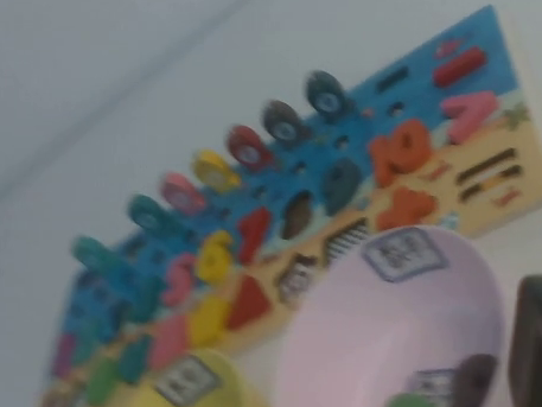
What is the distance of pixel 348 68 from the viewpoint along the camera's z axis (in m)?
0.547

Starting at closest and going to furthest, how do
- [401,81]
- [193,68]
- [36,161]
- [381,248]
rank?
[381,248] < [401,81] < [193,68] < [36,161]

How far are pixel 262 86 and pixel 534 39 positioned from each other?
278 millimetres

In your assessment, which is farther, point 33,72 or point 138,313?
point 33,72

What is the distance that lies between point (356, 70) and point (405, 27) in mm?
47

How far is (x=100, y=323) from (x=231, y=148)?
183 mm

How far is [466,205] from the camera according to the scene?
0.363 m

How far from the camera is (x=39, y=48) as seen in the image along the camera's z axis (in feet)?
2.724

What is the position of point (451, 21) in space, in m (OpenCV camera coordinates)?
(0.122, -0.123, 0.482)

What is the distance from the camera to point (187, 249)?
556 millimetres

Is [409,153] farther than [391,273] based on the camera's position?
Yes

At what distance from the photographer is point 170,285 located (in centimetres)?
54.5

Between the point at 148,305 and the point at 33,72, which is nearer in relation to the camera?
the point at 148,305

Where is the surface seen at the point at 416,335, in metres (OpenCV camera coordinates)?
(0.069, 0.063, 0.340)

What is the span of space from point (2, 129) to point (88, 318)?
0.400m

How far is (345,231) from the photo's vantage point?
0.422m

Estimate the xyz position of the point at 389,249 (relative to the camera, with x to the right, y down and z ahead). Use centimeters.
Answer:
(5.5, 2.1, 33.1)

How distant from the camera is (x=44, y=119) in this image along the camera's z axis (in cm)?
90.2

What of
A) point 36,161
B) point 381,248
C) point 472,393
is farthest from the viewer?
point 36,161

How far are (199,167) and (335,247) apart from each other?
185mm

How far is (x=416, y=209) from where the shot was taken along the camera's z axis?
0.382 metres

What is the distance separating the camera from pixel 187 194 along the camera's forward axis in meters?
0.585

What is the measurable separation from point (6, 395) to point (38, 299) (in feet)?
0.360
